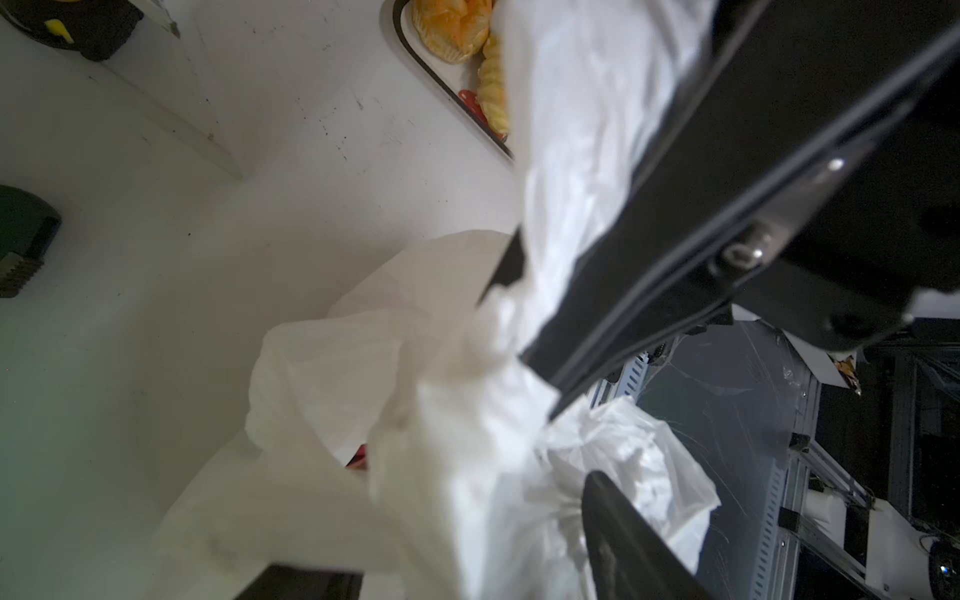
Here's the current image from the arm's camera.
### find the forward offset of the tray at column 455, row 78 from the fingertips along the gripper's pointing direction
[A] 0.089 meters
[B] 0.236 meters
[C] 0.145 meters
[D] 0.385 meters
D

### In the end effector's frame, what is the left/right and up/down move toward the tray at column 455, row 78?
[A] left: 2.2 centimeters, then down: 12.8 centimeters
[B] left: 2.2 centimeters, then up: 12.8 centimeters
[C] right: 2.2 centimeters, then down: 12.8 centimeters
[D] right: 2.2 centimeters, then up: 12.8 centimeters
B

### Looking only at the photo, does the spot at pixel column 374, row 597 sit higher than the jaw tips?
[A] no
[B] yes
A

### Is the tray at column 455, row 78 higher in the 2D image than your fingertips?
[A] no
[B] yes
B

